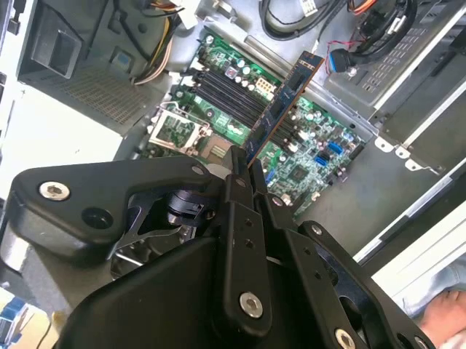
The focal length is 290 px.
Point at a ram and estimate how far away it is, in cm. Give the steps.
Pixel: (287, 98)
Endpoints: (247, 155), (314, 54)
Apparent size = √((314 − 247)² + (155 − 54)²) = 121 px
Real size ≈ 6.1 cm
Depth = focal length × real size / apparent size = 290 × 6.1 / 121 = 14.6 cm
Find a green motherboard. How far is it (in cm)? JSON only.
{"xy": [306, 163], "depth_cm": 39.3}
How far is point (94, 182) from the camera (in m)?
0.079
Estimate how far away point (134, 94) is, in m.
0.309
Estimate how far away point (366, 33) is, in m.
0.297
